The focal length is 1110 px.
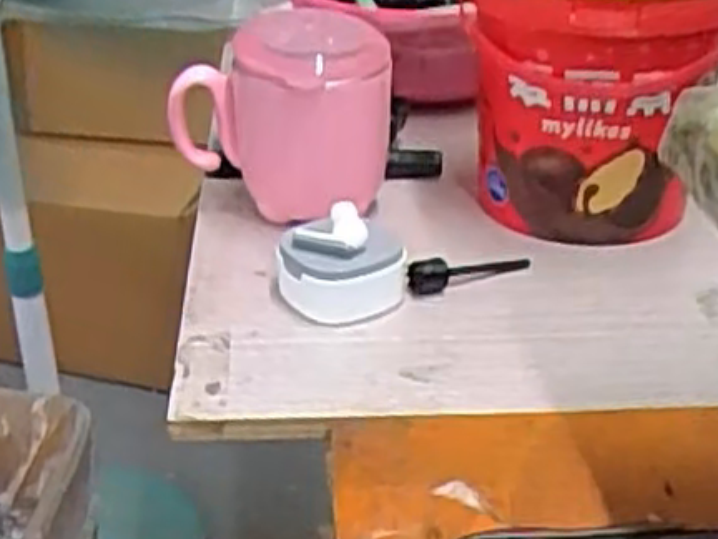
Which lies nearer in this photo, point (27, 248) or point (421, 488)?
point (421, 488)

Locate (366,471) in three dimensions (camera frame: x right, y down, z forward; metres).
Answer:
(0.003, 0.073, 0.403)

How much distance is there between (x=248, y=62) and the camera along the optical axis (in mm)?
538

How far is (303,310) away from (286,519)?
103.1cm

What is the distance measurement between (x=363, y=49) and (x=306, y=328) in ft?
0.461

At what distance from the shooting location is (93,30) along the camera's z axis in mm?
1630

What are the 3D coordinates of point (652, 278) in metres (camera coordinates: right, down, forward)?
(0.138, 0.004, 0.534)

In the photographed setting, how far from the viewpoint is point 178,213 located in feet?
4.954

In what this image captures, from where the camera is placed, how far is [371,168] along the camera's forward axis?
0.558 meters

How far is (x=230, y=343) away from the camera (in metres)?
0.480

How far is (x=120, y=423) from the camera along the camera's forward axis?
65.27 inches

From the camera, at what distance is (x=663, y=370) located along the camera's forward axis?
45.6 centimetres

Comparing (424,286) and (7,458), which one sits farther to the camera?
(7,458)

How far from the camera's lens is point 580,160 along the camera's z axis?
532mm

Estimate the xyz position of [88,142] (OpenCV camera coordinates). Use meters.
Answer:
(-0.415, -0.196, 1.694)

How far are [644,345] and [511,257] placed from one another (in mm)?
85

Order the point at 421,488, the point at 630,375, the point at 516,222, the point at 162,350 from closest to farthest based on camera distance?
the point at 421,488, the point at 630,375, the point at 516,222, the point at 162,350

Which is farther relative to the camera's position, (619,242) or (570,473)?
(619,242)

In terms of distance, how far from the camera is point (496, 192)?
1.882 ft

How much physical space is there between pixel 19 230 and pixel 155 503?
39.6 centimetres

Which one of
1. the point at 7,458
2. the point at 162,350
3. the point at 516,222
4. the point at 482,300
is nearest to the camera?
the point at 482,300

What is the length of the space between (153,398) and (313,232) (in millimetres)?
1200

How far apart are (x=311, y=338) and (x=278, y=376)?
3.4 cm
